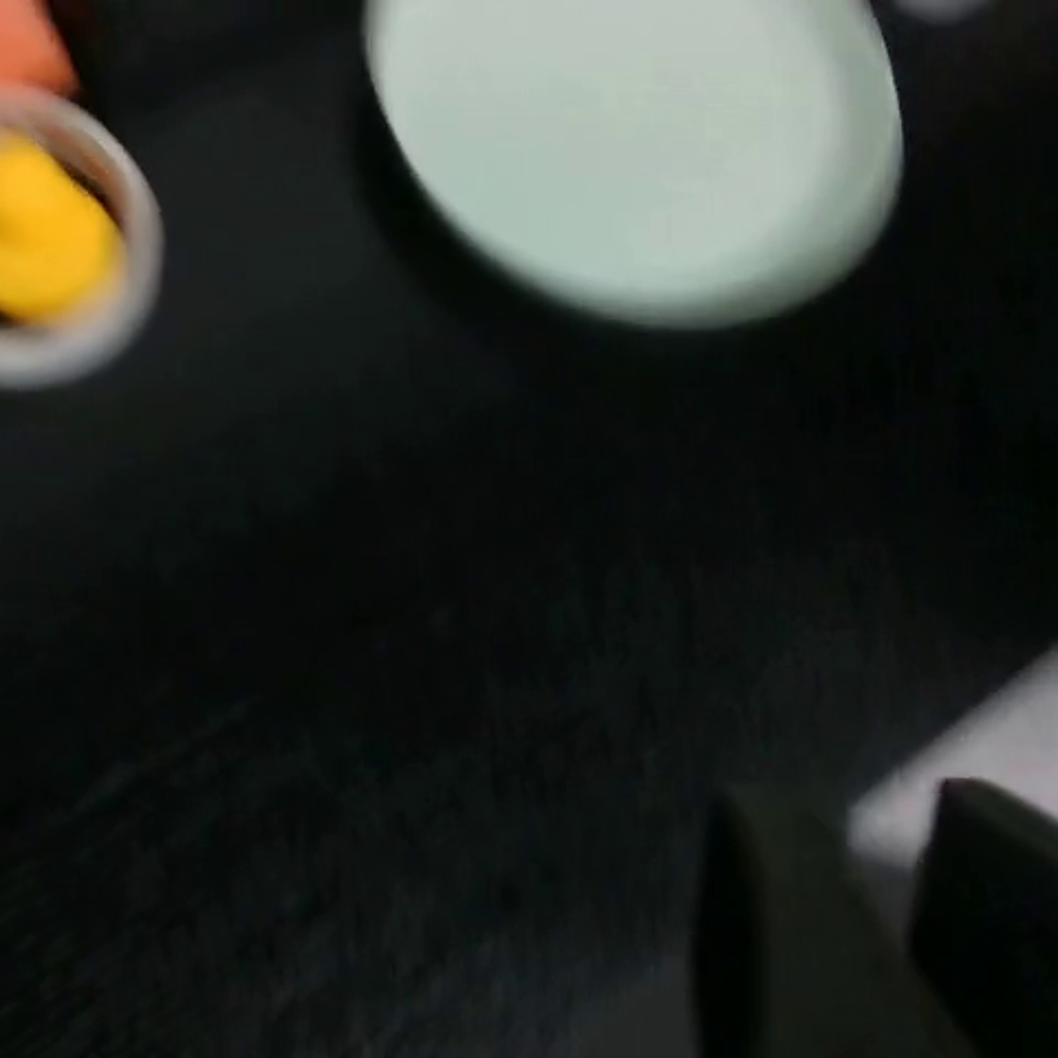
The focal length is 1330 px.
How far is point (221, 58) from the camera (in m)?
0.468
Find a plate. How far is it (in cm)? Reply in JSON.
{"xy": [640, 144], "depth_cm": 49.5}
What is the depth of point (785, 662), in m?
0.422
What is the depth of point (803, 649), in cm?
42.5
